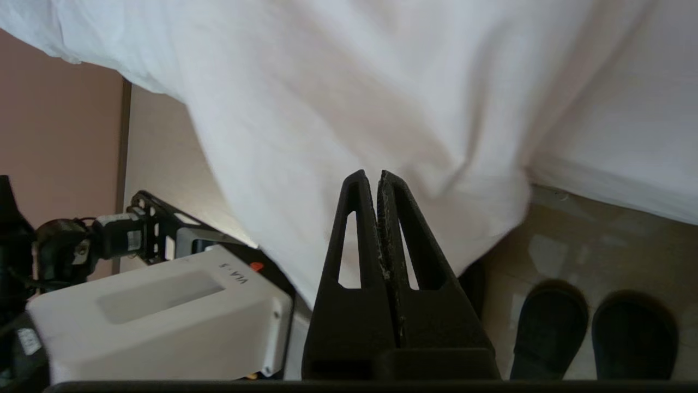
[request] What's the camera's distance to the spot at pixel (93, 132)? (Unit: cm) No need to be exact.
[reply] 198 cm
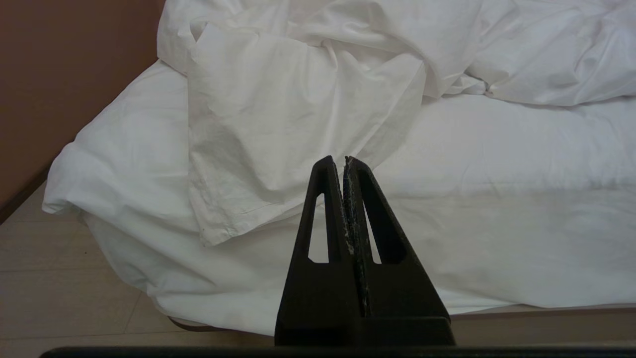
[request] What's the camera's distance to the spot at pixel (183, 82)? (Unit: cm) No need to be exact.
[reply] 52 cm
